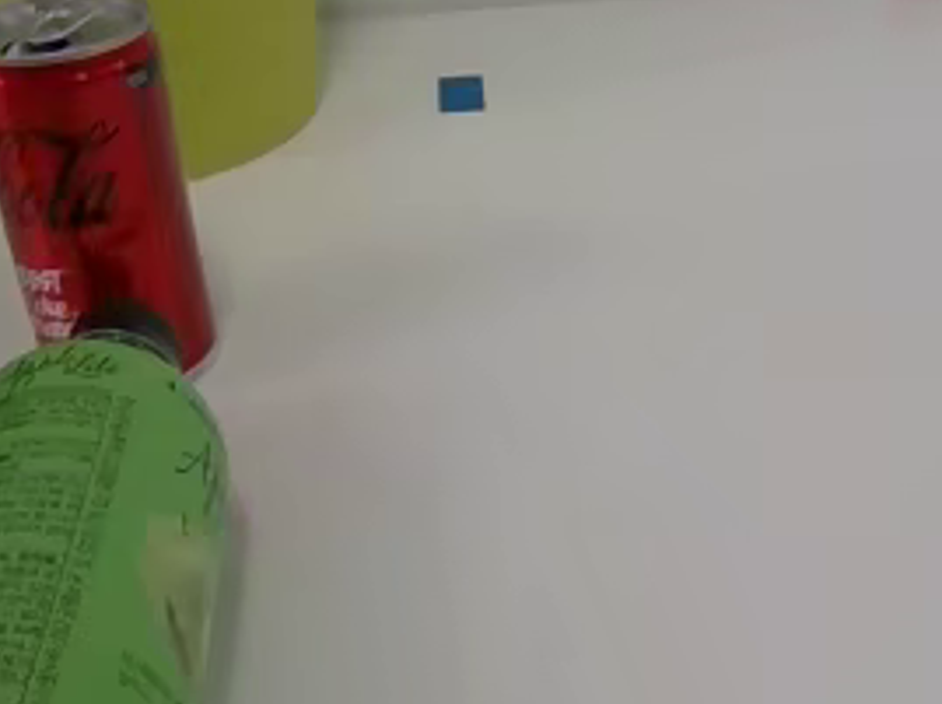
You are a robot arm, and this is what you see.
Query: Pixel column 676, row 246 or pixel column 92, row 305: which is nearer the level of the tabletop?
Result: pixel column 676, row 246
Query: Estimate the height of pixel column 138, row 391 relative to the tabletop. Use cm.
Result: 5.8
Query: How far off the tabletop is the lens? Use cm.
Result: 22.3
